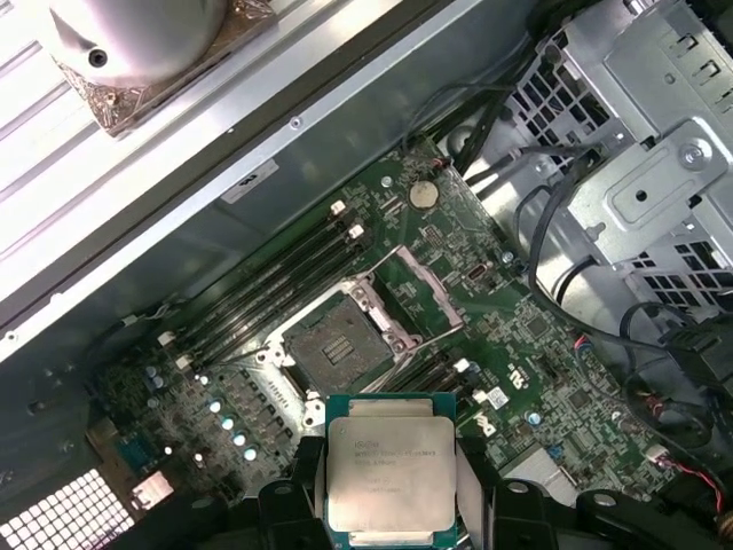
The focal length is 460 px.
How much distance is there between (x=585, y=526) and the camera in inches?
4.09

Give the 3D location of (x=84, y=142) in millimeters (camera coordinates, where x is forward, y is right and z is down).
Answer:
(353, -219, -108)

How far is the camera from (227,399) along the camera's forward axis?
0.320m

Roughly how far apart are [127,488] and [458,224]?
0.931ft

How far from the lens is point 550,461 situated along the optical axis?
0.308 meters

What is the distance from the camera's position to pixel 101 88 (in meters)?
0.342

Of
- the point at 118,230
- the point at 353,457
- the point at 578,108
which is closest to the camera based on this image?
the point at 353,457

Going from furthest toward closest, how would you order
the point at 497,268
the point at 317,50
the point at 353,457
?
the point at 317,50 → the point at 497,268 → the point at 353,457

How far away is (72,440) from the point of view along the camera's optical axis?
25.8cm

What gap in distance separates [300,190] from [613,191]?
0.578ft

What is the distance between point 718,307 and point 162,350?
1.196 ft

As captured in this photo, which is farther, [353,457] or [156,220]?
[156,220]

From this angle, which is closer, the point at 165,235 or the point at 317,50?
the point at 165,235

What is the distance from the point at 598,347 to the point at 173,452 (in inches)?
12.36

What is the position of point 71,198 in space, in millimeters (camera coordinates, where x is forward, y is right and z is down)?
(351, -228, -63)

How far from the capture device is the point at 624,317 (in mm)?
309

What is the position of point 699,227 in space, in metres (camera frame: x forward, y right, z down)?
(0.245, 0.183, -0.029)

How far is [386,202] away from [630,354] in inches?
7.85

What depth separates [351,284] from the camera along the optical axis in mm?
319

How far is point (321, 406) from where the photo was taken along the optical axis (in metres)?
0.314

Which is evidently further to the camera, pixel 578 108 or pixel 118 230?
pixel 578 108

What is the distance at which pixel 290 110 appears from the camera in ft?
0.577

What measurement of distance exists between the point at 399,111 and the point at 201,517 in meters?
0.227
